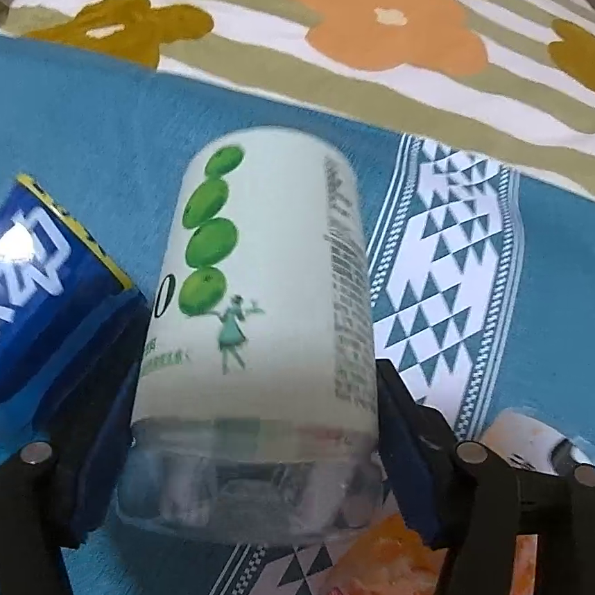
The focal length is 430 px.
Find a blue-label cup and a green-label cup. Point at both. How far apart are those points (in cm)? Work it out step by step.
Blue-label cup: pixel (7, 300), depth ~ 10.3 cm
Green-label cup: pixel (263, 273), depth ~ 9.3 cm
Offset in the image plane ~ 7.0 cm
Depth offset = 10.3 - 9.3 = 1.0 cm
Total distance = sqrt(offset in the image plane**2 + depth offset**2) = sqrt(7.0**2 + 1.0**2) = 7.1 cm
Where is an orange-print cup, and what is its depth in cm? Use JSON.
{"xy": [428, 569], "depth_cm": 7.9}
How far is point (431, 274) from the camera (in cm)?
16.7
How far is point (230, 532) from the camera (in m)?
0.077
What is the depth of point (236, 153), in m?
0.113
